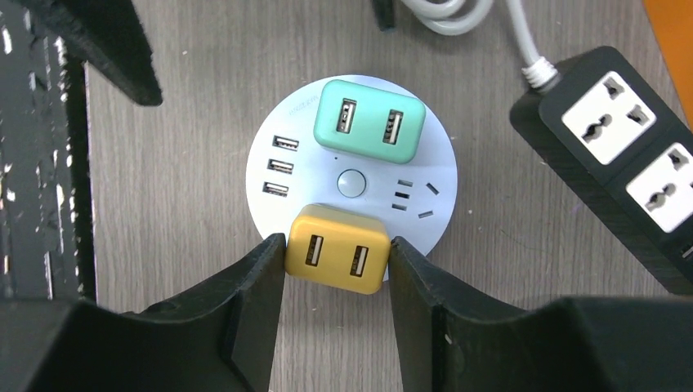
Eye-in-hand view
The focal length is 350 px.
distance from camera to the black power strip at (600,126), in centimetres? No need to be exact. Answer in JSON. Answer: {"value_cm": 18}
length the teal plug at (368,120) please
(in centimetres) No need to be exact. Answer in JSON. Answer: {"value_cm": 4}
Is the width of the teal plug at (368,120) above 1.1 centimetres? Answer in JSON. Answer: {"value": true}
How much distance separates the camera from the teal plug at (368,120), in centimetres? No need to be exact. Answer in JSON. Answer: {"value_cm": 13}
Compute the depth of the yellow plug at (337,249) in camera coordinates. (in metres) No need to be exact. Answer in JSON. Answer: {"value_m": 0.14}
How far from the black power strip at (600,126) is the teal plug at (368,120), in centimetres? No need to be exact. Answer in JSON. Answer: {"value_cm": 13}
